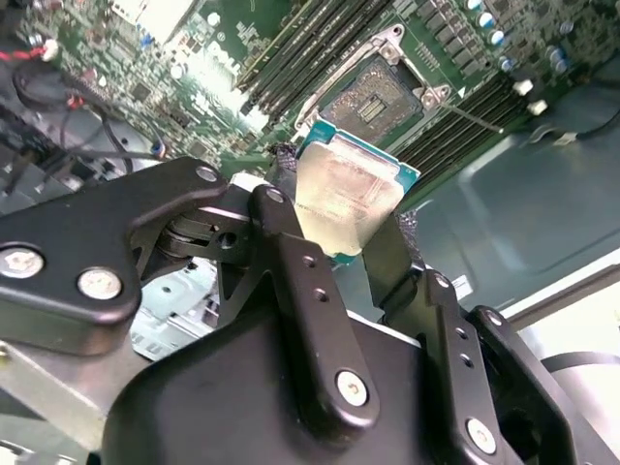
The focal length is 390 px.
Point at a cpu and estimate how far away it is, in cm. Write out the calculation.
Pixel: (344, 189)
Endpoints: (295, 169), (384, 219)
Size in the image = √((384 - 295)² + (219 - 169)²) = 102 px
True size ≈ 4.0 cm
Distance from the camera = focal length · true size / size in the image = 390 · 4.0 / 102 = 15.3 cm
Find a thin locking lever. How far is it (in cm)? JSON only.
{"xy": [475, 116], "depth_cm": 28.9}
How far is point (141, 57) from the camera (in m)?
0.273
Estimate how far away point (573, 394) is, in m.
0.323
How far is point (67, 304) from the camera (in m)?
0.056
